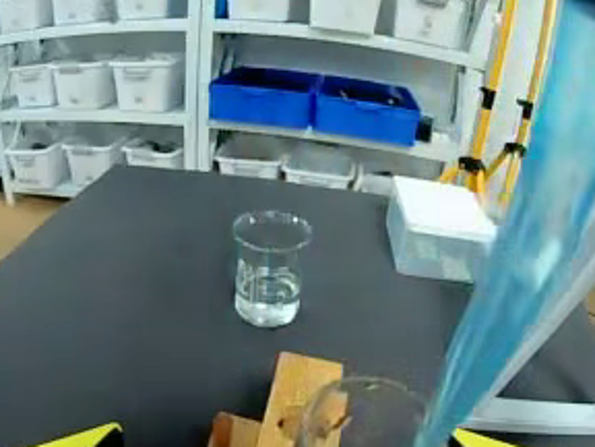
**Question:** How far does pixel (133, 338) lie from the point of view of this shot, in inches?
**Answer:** 13.4 in

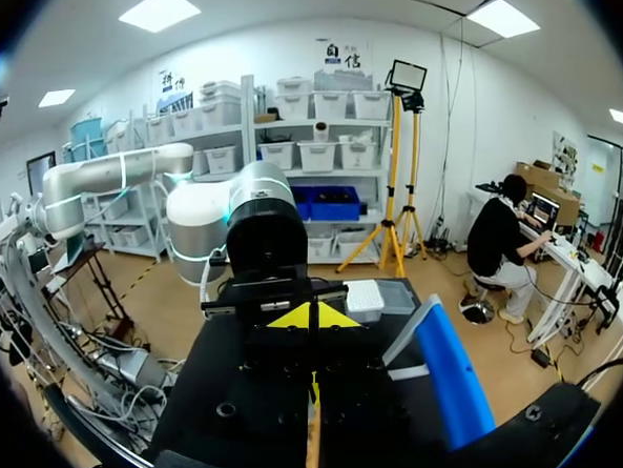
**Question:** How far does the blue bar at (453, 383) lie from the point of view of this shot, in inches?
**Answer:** 7.6 in

